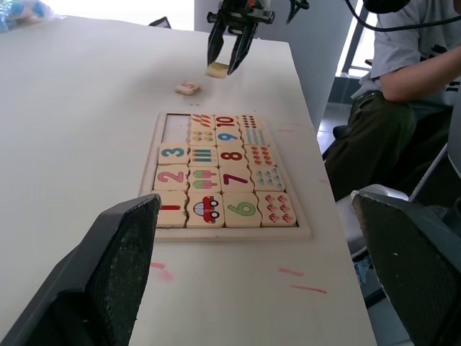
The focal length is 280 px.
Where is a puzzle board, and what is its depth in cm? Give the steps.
Pixel: (217, 171)
Edges: (143, 176), (289, 176)
Size in pixels = 289 - 143 = 146 px
Physical size ≈ 13.3 cm
Depth = focal length * physical size / size in pixels = 280 * 13.3 / 146 = 25.5 cm
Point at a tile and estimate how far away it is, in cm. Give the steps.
Pixel: (242, 213)
Edges: (224, 209), (257, 209)
Size in pixels = 257 - 224 = 33 px
Physical size ≈ 2.6 cm
Depth = focal length * physical size / size in pixels = 280 * 2.6 / 33 = 22.1 cm
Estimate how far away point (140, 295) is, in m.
0.080
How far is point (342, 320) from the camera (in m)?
0.163
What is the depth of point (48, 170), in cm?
23.9
